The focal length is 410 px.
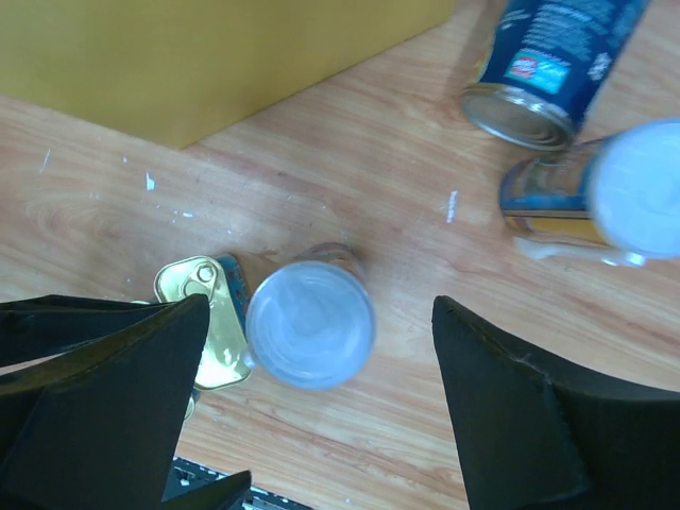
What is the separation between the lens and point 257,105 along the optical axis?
32.0cm

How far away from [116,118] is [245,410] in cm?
25.7

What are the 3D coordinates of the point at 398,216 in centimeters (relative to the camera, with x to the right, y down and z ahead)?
(5.1, -3.0, 34.1)

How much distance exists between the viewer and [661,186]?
0.19m

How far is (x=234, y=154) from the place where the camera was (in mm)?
342

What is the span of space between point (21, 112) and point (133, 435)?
37.1cm

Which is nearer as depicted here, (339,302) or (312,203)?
(339,302)

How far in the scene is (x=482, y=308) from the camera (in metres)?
0.34

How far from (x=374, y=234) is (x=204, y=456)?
0.25 m

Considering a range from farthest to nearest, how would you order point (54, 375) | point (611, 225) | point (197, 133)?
point (197, 133) → point (611, 225) → point (54, 375)

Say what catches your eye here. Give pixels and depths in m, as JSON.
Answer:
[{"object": "slim can", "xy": [308, 325], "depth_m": 0.207}]

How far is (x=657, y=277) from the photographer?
0.34 m

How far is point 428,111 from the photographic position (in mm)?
331

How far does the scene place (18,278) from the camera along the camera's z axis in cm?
36.3

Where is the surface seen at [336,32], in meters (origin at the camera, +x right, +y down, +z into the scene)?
(0.000, -0.135, 0.252)

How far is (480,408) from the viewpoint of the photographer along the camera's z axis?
10.1 cm

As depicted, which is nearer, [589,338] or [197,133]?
[197,133]

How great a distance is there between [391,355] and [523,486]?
0.28 m
